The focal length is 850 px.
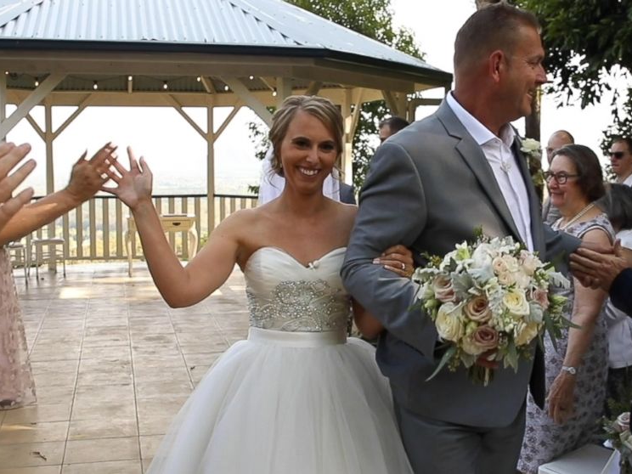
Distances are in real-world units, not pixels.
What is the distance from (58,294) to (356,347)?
10.1 m

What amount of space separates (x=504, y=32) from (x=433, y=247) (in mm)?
705

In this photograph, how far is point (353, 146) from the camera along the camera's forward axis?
18.7 metres

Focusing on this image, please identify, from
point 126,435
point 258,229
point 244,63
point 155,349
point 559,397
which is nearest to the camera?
point 258,229

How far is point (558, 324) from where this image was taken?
241 centimetres

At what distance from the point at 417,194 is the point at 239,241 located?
920 millimetres

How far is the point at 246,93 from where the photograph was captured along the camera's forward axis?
10813mm

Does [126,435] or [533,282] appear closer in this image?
[533,282]

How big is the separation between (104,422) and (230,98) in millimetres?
11245

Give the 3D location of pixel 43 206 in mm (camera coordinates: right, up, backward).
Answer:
(-987, 109, -3101)

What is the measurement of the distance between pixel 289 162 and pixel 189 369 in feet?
16.9

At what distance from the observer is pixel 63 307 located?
11350mm

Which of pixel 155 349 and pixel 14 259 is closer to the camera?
pixel 155 349

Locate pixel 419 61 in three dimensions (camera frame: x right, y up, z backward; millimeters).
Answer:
(1549, 2633, -12701)

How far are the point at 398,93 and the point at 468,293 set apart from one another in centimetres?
1059

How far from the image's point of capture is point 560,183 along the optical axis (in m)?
4.35

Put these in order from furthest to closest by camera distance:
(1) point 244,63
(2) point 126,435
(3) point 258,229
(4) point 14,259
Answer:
(4) point 14,259 > (1) point 244,63 > (2) point 126,435 > (3) point 258,229

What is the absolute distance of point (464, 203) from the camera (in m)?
2.58

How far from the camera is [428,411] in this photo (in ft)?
8.57

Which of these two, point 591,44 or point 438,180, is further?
point 591,44

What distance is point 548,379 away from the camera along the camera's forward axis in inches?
169

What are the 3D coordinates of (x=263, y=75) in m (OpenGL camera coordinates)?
(-0.67, 2.07, -10.87)

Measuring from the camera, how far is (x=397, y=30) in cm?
1905
